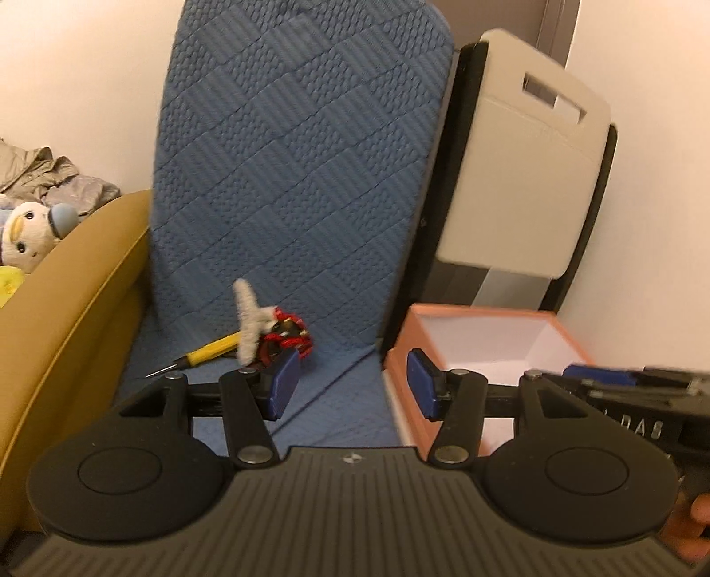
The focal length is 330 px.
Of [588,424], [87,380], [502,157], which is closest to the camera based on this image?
[588,424]

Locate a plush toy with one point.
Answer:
[27, 235]

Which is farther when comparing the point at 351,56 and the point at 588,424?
the point at 351,56

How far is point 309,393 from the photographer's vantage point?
1.423 ft

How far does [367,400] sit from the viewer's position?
45.1cm

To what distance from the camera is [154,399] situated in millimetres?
79

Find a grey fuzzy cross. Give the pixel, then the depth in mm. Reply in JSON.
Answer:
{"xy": [251, 324], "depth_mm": 436}

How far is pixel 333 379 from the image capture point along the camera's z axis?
46.2 centimetres

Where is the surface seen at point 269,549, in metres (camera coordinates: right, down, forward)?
(-0.014, 0.040, 0.036)

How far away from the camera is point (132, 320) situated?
1.270 feet

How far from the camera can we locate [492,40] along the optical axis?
334 millimetres

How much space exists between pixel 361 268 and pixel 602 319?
1.678ft

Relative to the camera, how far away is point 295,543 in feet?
0.125

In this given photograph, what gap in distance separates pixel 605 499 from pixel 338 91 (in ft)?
1.432

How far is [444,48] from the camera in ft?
1.157

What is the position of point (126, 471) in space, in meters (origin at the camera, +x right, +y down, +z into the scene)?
(-0.046, 0.038, 0.045)

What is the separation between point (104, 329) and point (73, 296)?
62 mm

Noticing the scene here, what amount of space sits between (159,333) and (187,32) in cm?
41.9

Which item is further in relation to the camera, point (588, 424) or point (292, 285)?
point (292, 285)
